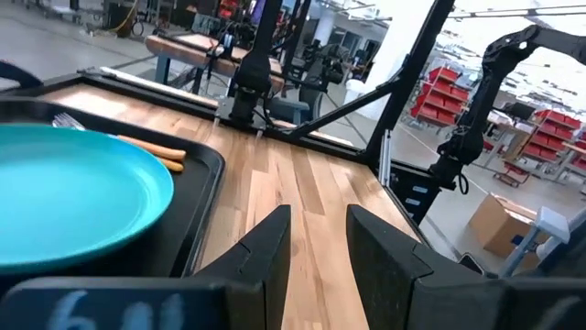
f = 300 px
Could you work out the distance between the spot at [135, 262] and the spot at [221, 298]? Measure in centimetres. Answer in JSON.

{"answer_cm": 31.0}

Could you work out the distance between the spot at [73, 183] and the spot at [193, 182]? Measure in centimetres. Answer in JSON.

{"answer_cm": 15.1}

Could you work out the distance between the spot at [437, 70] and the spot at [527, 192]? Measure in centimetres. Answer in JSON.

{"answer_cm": 256.5}

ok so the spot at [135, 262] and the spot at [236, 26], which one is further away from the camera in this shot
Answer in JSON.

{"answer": "spot at [236, 26]"}

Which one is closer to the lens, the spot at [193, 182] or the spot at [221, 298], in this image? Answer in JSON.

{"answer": "spot at [221, 298]"}

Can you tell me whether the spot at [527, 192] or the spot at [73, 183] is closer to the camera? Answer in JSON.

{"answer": "spot at [73, 183]"}

